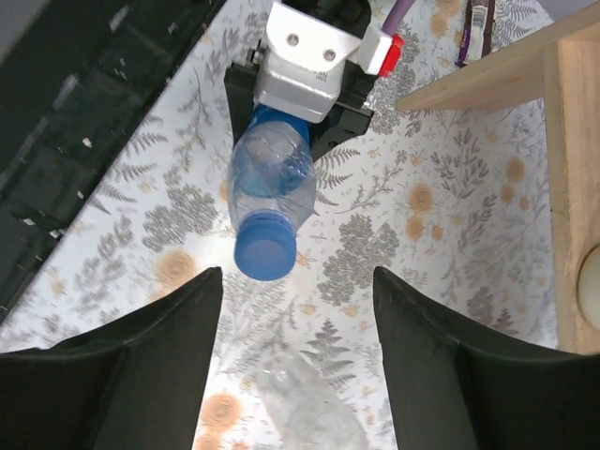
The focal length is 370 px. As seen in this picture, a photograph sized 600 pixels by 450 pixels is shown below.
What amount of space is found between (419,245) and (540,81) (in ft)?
0.765

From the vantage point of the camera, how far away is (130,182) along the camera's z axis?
0.375 metres

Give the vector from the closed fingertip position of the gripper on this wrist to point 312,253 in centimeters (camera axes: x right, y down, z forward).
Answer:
(1.6, 1.1, 29.9)

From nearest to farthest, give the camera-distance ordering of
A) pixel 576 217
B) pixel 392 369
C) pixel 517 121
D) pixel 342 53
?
pixel 392 369, pixel 342 53, pixel 576 217, pixel 517 121

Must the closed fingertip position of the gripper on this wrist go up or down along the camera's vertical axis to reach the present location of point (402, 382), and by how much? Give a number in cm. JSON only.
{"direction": "down", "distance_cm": 2.6}

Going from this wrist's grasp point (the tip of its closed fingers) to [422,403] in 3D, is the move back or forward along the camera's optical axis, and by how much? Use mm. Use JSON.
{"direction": "back", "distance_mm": 59}

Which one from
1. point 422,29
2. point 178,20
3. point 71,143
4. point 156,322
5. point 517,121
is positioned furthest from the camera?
point 517,121

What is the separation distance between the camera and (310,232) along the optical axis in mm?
446

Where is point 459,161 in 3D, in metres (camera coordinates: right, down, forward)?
(0.227, -0.096, 0.521)

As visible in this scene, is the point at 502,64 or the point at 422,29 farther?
the point at 422,29

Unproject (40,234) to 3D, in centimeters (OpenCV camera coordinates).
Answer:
(-25.1, 0.6, 35.2)

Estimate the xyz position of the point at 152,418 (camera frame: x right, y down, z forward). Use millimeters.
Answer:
(-33, 42, 81)

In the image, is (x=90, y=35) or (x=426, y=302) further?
(x=90, y=35)

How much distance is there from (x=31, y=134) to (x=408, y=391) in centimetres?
39.8

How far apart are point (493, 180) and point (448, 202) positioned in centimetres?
9.1

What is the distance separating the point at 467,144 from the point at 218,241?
0.374 m

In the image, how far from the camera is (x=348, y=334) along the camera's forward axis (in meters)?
0.469

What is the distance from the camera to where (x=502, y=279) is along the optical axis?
21.97 inches

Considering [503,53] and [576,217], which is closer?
[576,217]

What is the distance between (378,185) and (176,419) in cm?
41.7

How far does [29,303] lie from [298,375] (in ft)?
0.963

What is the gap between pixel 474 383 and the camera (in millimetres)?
63

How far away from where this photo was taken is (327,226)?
454 millimetres

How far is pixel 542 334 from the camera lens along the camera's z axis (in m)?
0.593

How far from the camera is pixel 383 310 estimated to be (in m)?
0.130

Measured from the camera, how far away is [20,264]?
0.348 m

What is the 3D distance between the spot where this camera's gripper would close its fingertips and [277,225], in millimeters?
49
